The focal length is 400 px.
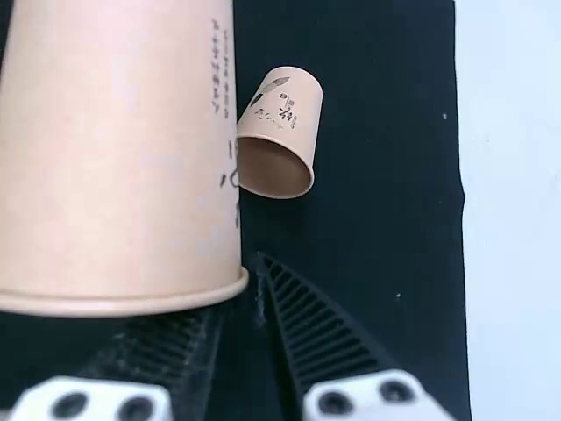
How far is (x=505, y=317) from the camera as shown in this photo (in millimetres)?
439

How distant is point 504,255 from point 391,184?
16.5cm

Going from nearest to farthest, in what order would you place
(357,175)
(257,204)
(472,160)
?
(257,204), (357,175), (472,160)

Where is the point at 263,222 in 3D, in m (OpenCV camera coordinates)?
(-0.010, 0.016, 0.318)

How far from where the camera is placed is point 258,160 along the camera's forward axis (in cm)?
31.0

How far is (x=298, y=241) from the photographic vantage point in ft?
1.095

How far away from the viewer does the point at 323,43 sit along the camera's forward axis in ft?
1.235

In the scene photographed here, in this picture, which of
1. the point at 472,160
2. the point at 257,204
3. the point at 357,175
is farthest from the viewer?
the point at 472,160

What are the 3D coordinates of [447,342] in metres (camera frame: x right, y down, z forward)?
(0.180, 0.147, 0.421)

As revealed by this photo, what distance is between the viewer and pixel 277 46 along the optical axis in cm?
34.7

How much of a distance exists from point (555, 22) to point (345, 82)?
0.296 meters

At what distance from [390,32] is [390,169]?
15.2 cm

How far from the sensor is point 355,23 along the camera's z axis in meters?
0.404

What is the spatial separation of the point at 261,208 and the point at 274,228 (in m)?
0.020

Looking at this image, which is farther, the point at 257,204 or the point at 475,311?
the point at 475,311

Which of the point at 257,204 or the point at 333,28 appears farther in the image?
the point at 333,28

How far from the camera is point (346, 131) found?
38.0 cm

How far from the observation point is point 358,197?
0.378 m

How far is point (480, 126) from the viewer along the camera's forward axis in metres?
0.465

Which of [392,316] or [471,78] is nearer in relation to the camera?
[392,316]

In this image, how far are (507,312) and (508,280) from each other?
3.6 cm

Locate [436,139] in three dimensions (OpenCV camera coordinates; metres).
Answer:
(0.183, -0.072, 0.454)

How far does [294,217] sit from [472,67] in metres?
0.305
